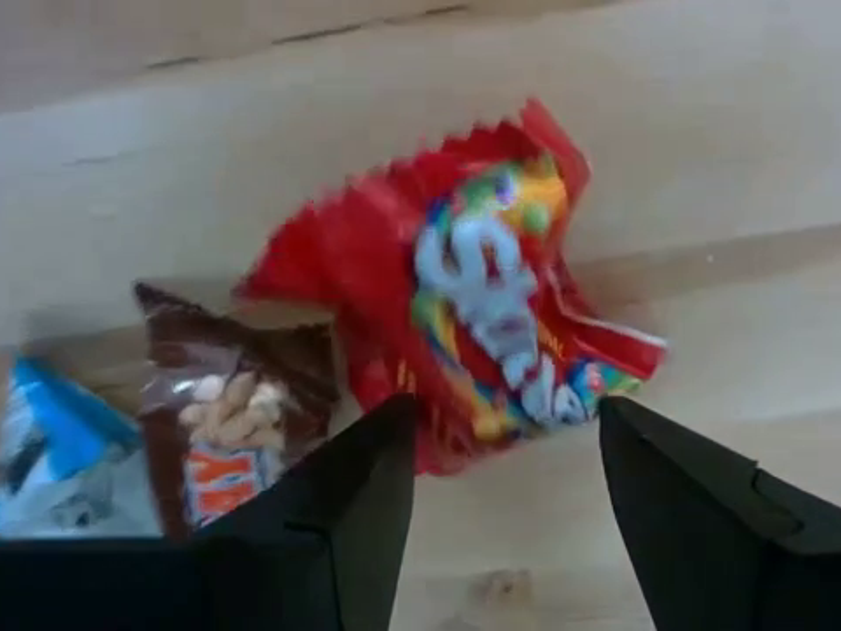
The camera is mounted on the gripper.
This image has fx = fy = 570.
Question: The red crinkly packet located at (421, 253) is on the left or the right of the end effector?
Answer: Left.

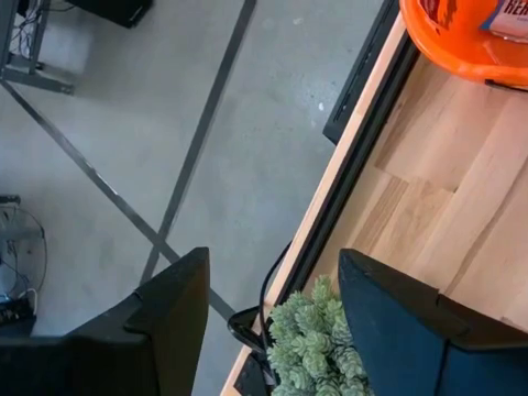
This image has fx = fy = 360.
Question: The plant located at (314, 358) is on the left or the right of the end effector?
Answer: Right.

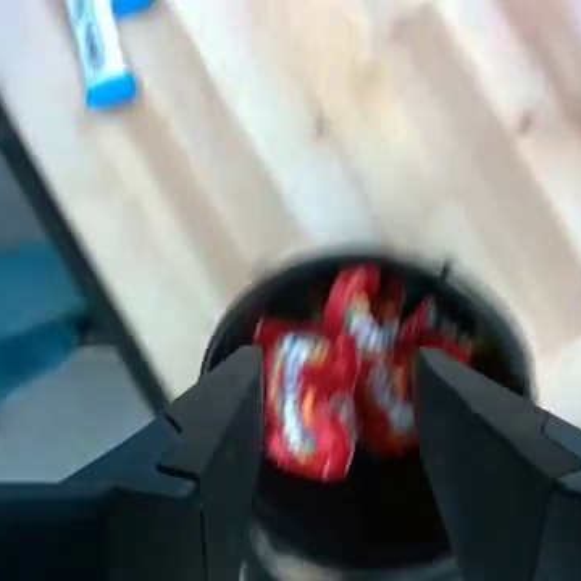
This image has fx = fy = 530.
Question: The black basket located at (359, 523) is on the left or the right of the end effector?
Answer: Right.

